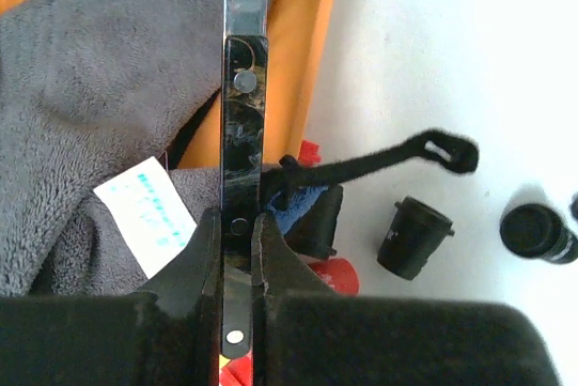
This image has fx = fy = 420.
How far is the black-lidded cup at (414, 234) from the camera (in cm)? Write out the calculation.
True size ≈ 4.4 cm
Endpoints: (393, 271), (431, 207)
Size in the image = √((431 - 393)² + (271 - 207)²) = 74 px
Distance from the camera = focal length × true size / size in the image = 420 × 4.4 / 74 = 25.0 cm
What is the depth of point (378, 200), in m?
0.264
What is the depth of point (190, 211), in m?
0.155
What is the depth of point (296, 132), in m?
0.180
